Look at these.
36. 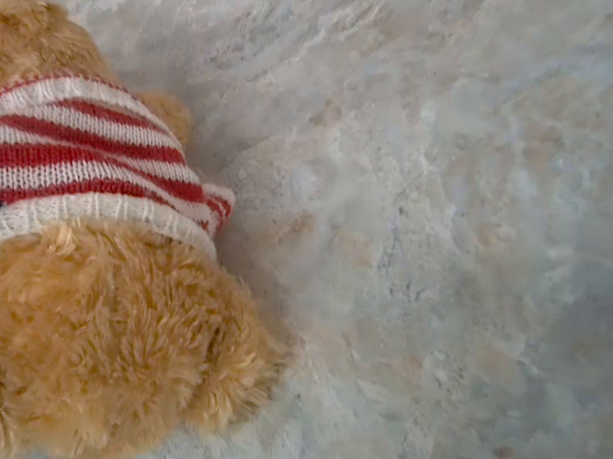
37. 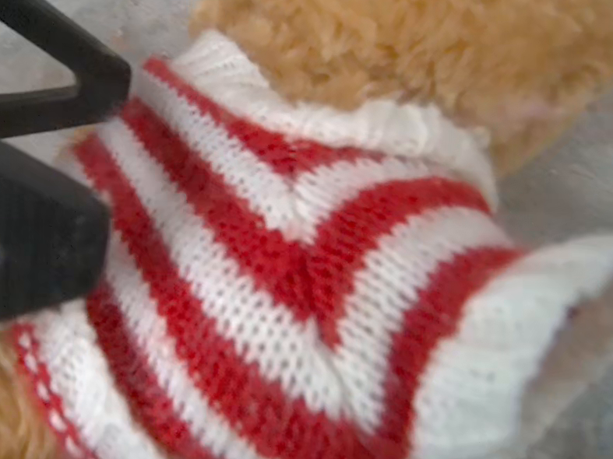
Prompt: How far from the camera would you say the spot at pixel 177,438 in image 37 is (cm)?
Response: 8.1

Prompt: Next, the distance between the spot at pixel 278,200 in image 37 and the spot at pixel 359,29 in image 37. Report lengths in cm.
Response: 4.0

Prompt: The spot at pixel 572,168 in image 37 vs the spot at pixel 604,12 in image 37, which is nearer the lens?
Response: spot at pixel 604,12 in image 37

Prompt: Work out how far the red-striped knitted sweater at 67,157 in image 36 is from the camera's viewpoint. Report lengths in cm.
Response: 16.2

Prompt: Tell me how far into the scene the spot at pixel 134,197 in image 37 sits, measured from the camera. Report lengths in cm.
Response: 9.8

